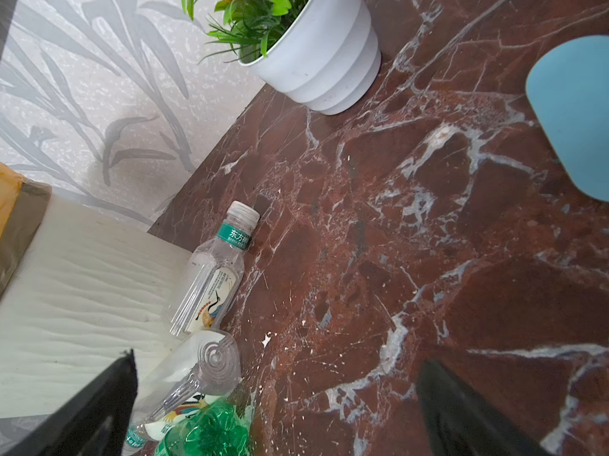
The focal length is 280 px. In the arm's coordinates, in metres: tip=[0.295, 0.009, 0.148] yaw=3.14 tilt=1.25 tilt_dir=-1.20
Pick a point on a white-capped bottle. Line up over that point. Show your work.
White-capped bottle: pixel (200, 300)
Spot straight below the gripper: (437, 392)
Error right in the image ~ -0.207 m
Error up in the image ~ 0.094 m
Image right, in the arm's axes = (cos(yaw), sin(yaw)) = (cos(3.14), sin(3.14)) = (-1.000, 0.002)
Image up, in the arm's axes = (-sin(yaw), cos(yaw)) = (-0.002, -1.000)
Move = error right * image right + error up * image up = -0.207 * (-1.000, 0.002) + 0.094 * (-0.002, -1.000) = (0.207, -0.094) m
Target = tip + move = (0.295, 0.009) + (0.207, -0.094) = (0.502, -0.085) m
Length of the move = sqrt(0.207**2 + (-0.094)**2) = 0.227 m
Already lined up (within 0.02 m)? 0.227 >= 0.02, so no
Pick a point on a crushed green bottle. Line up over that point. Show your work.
Crushed green bottle: pixel (211, 435)
Spot straight below the gripper: (437, 392)
Error right in the image ~ -0.184 m
Error up in the image ~ -0.020 m
Image right, in the arm's axes = (cos(yaw), sin(yaw)) = (cos(3.14), sin(3.14)) = (-1.000, 0.002)
Image up, in the arm's axes = (-sin(yaw), cos(yaw)) = (-0.002, -1.000)
Move = error right * image right + error up * image up = -0.184 * (-1.000, 0.002) + (-0.020) * (-0.002, -1.000) = (0.184, 0.020) m
Target = tip + move = (0.295, 0.009) + (0.184, 0.020) = (0.479, 0.029) m
Length of the move = sqrt(0.184**2 + 0.020**2) = 0.185 m
Already lined up (within 0.02 m)? 0.185 >= 0.02, so no
